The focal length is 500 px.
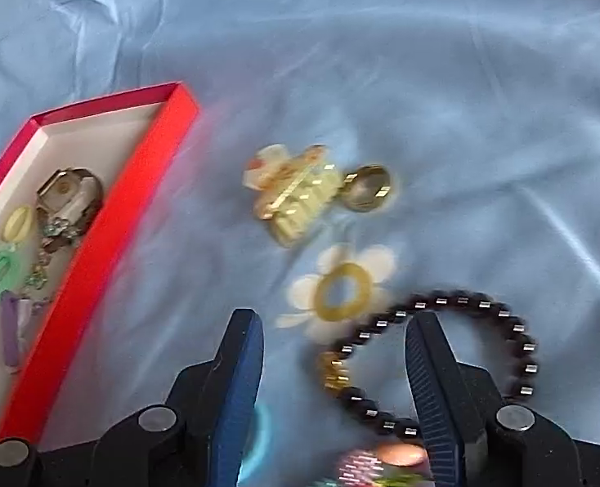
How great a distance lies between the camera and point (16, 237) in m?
0.357

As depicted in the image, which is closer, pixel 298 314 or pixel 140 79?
pixel 298 314

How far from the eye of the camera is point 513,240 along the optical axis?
16.8cm

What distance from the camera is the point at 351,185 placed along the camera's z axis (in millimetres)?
227

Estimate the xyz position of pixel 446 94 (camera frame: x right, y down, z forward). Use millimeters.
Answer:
(69, -70, 222)

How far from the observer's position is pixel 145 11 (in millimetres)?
487

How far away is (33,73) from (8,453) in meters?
0.616

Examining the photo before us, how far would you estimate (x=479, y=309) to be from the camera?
160mm

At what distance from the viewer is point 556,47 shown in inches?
7.41

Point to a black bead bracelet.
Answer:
[481,328]

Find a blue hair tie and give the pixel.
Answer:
(256, 437)

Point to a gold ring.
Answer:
[369, 185]

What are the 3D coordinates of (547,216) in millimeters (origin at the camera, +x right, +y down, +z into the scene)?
(88, -8, 165)

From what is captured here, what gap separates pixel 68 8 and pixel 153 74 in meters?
0.234

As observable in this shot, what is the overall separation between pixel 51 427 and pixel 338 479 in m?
0.170

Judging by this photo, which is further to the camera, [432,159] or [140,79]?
[140,79]

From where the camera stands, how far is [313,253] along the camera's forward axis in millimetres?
215

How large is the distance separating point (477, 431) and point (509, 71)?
178 millimetres

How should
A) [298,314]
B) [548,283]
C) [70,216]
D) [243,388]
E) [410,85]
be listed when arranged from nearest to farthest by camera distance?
1. [243,388]
2. [548,283]
3. [298,314]
4. [410,85]
5. [70,216]

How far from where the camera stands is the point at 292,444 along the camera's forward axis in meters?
0.163
